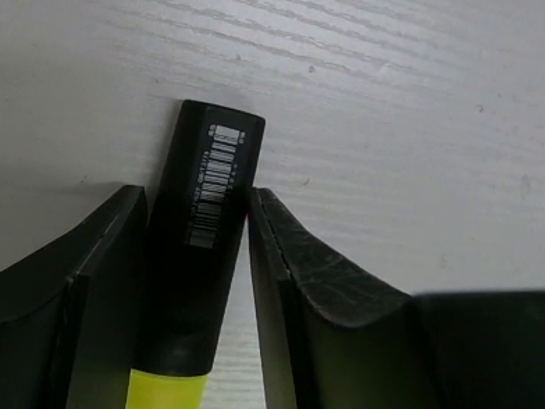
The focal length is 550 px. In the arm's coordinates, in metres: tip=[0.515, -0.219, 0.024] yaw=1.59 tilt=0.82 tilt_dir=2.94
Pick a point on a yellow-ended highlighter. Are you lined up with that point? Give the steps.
Yellow-ended highlighter: pixel (199, 213)
Spot straight below the gripper: (195, 197)
Offset right in the image ≈ 0.000 m
Offset up in the image ≈ -0.002 m
Image right, in the arm's axes = (cos(yaw), sin(yaw)) = (cos(1.59), sin(1.59)) = (-0.019, 1.000)
Image up, in the arm's axes = (-sin(yaw), cos(yaw)) = (-1.000, -0.019)
Move = offset right * image right + offset up * image up = 0.000 * (-0.019, 1.000) + (-0.002) * (-1.000, -0.019) = (0.002, 0.000) m
New position = tip + move = (0.515, -0.219) + (0.002, 0.000) = (0.517, -0.219) m
Length of the move = sqrt(0.002^2 + 0.000^2) = 0.002 m
Lined up (within 0.02 m)? 0.002 < 0.02, so yes
